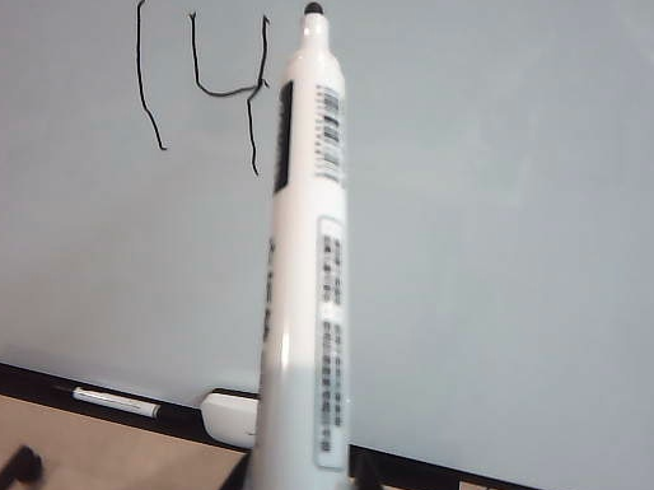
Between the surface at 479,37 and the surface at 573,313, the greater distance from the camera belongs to the surface at 573,313.
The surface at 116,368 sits 69.4 centimeters from the camera.
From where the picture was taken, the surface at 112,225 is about 57.6 centimeters away.
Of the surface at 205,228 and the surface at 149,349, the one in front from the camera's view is the surface at 205,228.
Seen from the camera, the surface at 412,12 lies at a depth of 38.6 centimeters.
